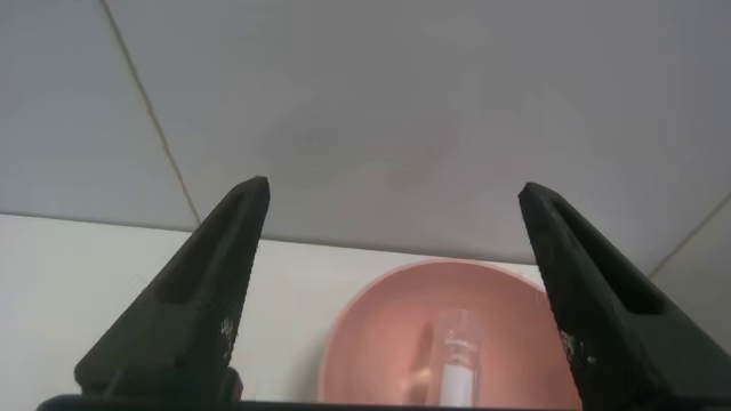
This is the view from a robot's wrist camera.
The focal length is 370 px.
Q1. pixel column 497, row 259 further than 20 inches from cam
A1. nope

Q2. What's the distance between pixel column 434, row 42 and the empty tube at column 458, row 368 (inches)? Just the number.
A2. 7.4

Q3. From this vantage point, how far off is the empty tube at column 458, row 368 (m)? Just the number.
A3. 0.224

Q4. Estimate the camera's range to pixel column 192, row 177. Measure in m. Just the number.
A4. 0.291

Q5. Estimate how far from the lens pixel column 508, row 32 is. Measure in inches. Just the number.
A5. 7.6

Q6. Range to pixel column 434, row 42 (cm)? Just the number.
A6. 20.0

